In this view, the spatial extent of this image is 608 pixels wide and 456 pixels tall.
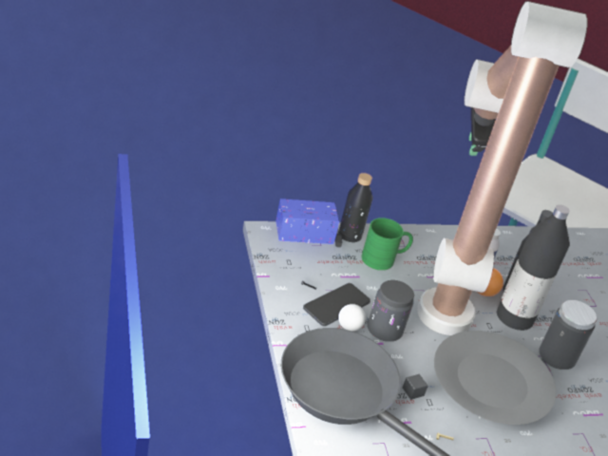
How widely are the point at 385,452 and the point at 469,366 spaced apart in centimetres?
32.0

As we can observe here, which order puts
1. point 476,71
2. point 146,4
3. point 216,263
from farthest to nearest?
point 146,4, point 216,263, point 476,71

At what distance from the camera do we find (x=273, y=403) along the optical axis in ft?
9.055

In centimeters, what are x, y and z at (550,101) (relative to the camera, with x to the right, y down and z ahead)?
(128.0, -65.8, 469.8)

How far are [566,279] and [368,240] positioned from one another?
20.34 inches

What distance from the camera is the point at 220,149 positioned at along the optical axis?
380.0 cm

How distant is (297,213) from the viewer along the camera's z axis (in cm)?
211.1

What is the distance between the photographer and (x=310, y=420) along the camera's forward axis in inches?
67.66

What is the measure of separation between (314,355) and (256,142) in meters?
2.145

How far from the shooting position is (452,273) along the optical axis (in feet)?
6.196

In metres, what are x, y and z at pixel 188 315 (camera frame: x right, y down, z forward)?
(-0.381, 0.290, 2.991)

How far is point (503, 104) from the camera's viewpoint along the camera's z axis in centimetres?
169.6

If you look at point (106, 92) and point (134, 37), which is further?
point (134, 37)

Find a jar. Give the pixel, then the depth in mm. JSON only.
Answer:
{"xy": [390, 311], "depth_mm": 1866}

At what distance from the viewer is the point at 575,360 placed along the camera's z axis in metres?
1.937

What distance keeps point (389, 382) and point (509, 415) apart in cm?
24.9

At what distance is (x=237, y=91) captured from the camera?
4203mm

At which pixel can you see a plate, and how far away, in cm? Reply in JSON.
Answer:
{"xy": [495, 377], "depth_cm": 189.3}

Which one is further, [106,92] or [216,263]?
[106,92]
